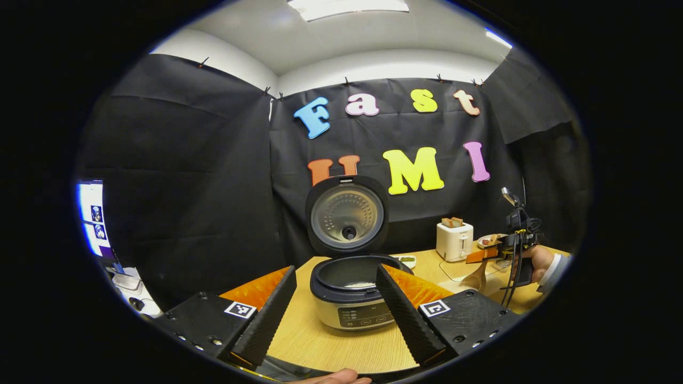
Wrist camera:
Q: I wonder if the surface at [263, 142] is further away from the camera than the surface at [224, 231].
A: Yes.
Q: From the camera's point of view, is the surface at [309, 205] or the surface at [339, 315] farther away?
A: surface at [309, 205]
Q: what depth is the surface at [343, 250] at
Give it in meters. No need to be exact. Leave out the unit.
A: 0.44
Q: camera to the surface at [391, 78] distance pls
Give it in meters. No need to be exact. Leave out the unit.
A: 1.05
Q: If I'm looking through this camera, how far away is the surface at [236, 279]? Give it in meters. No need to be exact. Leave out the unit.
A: 0.68
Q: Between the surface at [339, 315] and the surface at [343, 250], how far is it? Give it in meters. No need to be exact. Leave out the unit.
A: 0.23
